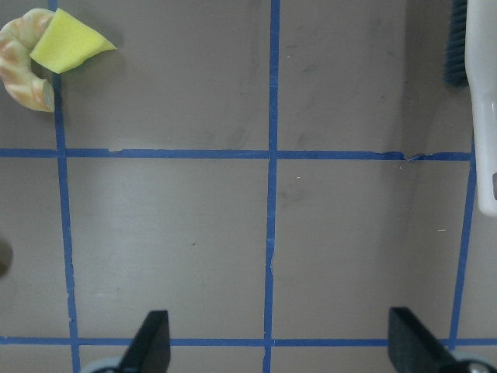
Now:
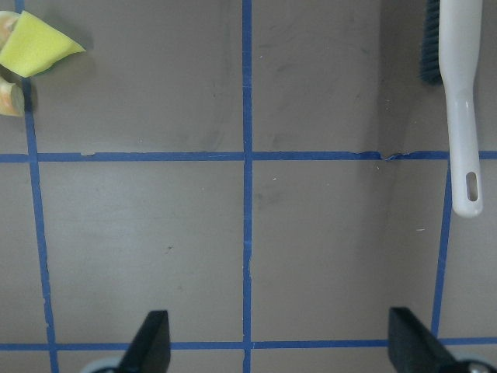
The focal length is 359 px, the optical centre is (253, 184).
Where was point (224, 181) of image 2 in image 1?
[249, 179]
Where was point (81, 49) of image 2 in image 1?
[113, 47]
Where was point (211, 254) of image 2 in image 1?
[234, 251]
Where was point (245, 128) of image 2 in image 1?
[271, 127]
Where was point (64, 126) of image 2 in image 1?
[92, 122]
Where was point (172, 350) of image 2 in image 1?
[191, 347]
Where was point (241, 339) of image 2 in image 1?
[261, 337]
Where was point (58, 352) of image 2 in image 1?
[80, 346]
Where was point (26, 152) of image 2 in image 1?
[54, 147]
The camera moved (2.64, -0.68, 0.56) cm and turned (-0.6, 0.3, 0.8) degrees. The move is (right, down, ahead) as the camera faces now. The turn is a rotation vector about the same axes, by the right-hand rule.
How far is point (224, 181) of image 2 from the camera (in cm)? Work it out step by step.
Same point in image 1: (249, 179)
Lens distortion: small
With the camera's turn undone = (249, 179) rotated by (0.6, -0.3, -0.8) degrees = (247, 175)
Disparity in x = 247 - 224 = 23 px
Pixels from centre = 247 - 253 = -6 px
Depth = (focal length * move right - pixels from centre * move ahead) / disparity = (359 * 2.64 - (-6) * 0.56) / 23 = (947.76 - (-3.36)) / 23 = 951.12 / 23 = 41.4 cm
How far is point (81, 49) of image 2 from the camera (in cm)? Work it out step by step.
Same point in image 1: (113, 47)
Lens distortion: small
With the camera's turn undone = (113, 47) rotated by (0.6, -0.3, -0.8) degrees = (108, 44)
Disparity in x = 108 - 81 = 27 px
Pixels from centre = 108 - 253 = -145 px
Depth = (focal length * move right - pixels from centre * move ahead) / disparity = (359 * 2.64 - (-145) * 0.56) / 27 = (947.76 - (-81.2)) / 27 = 1028.96 / 27 = 38.1 cm
